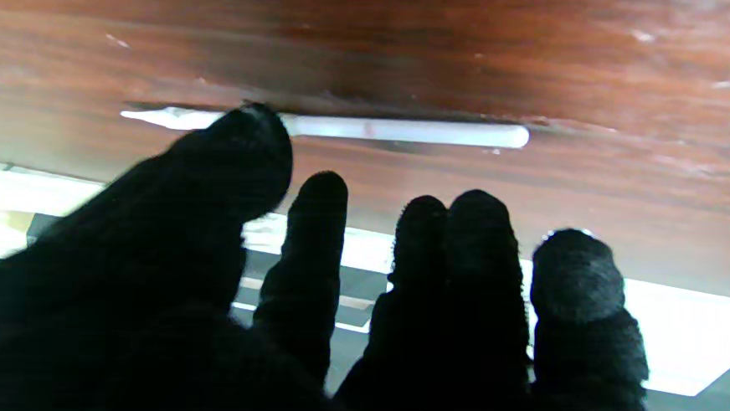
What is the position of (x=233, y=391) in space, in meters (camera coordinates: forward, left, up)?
(0.053, 0.015, -0.022)

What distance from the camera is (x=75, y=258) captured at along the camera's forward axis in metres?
0.06

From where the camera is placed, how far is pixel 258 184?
0.08 metres

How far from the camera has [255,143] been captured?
0.275 feet

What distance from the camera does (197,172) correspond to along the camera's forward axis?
0.247ft

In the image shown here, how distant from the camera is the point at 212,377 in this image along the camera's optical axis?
0.05m

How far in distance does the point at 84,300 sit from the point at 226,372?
0.02 metres

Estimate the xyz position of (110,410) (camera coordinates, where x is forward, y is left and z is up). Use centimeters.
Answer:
(5.0, 2.9, -2.3)

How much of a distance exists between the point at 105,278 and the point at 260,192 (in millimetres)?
29

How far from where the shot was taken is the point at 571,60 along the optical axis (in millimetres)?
94

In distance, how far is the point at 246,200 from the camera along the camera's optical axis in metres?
0.08

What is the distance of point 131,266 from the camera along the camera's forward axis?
0.06m

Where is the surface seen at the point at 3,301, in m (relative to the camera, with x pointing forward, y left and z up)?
(0.056, 0.046, -0.012)

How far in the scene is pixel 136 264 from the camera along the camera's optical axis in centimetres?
6.4
